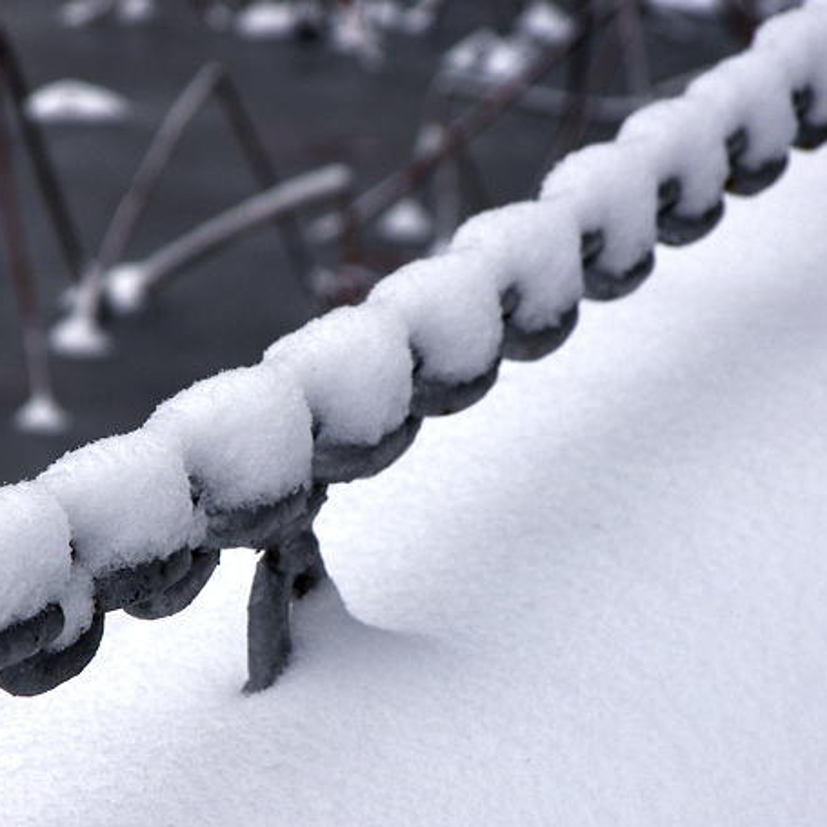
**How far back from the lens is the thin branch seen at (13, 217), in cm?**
229.4 centimetres

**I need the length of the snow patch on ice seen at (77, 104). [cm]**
12.9 centimetres

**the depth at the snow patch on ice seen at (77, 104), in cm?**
255.7 centimetres

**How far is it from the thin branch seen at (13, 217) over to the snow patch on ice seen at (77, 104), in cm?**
31.7 centimetres

